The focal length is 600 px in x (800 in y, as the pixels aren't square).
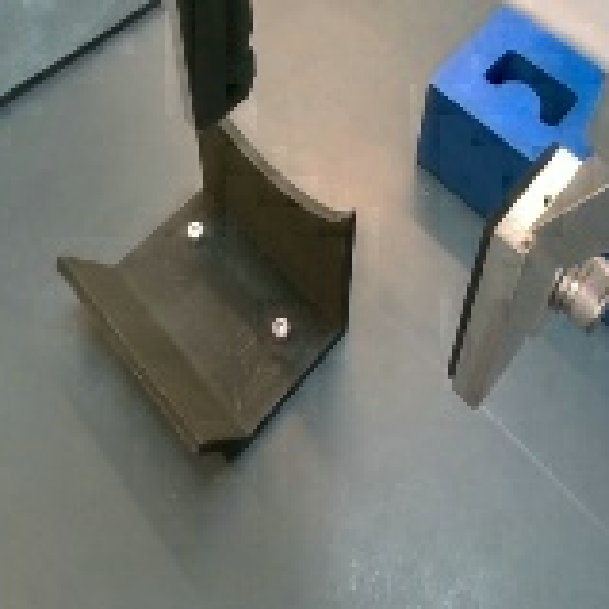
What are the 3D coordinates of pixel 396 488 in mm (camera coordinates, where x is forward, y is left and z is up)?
(301, -47, -70)

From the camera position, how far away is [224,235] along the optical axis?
36.6cm

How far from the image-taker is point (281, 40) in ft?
1.527

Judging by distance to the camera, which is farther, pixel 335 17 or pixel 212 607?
pixel 335 17

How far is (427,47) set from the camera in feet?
1.513

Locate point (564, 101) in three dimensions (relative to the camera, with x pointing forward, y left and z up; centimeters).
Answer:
(36.9, -16.1, 9.4)

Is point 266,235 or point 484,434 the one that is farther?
point 266,235

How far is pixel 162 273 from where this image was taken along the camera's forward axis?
0.355 metres

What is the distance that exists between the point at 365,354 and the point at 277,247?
0.068 meters

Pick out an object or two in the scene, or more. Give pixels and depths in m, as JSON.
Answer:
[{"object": "fixture", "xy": [216, 312], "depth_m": 0.342}]

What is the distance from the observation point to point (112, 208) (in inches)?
15.23

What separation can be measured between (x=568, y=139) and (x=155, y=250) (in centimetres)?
24.7

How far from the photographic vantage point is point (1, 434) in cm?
31.4

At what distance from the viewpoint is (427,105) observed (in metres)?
0.378

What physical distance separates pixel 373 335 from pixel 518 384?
0.083 metres

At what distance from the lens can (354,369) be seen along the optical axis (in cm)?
33.3

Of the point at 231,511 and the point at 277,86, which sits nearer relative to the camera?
the point at 231,511

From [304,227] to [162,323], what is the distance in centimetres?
9.2
